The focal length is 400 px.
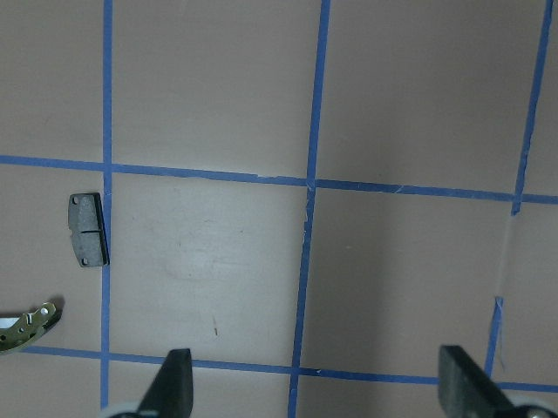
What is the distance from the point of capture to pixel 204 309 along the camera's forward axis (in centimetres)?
50.0

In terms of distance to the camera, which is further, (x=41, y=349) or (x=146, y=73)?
(x=41, y=349)

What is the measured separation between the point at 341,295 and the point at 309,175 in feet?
0.501

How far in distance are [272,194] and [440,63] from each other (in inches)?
9.50

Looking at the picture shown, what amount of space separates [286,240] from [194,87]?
8.17 inches

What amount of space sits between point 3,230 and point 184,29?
1.069ft

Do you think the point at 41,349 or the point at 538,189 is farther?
the point at 41,349

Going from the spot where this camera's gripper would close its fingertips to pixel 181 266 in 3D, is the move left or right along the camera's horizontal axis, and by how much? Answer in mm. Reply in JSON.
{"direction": "left", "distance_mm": 135}

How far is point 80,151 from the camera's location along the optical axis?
0.474 m

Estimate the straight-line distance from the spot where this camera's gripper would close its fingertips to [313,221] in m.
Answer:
0.325

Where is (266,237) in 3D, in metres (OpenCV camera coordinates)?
(-0.020, 0.035, 0.485)

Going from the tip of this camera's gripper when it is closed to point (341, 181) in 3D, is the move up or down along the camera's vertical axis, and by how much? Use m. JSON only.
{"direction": "up", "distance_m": 0.090}

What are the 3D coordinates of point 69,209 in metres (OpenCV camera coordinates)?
(-0.253, 0.001, 0.477)

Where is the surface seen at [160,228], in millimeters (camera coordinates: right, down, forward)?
(-147, 25, 486)

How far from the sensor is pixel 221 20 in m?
0.450

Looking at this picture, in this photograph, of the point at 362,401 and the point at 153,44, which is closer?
the point at 153,44

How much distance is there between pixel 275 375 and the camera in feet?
1.679

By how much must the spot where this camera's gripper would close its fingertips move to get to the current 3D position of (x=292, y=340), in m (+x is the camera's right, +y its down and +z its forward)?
(0.000, 0.107, 0.344)

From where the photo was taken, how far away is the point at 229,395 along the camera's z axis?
517 millimetres

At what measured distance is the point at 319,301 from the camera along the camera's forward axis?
49.6 centimetres

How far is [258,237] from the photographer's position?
0.486 metres

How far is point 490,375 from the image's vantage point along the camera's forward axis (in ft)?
1.666

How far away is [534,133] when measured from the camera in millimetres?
462

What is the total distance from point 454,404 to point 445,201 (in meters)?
0.377

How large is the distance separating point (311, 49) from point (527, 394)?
0.505m
